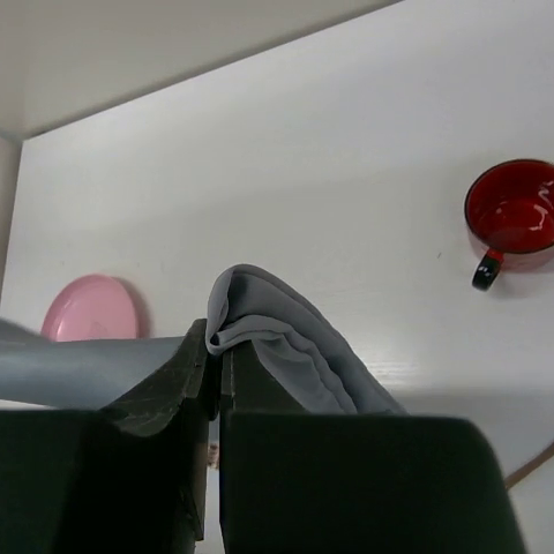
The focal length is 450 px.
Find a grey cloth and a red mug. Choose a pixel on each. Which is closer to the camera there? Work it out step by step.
Grey cloth: at (255, 314), depth ≈ 13.4 cm
Red mug: at (522, 207), depth ≈ 45.9 cm
Depths: 13.4 < 45.9
Closer: grey cloth
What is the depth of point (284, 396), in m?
0.086
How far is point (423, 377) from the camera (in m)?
0.475
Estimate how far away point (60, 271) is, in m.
0.775
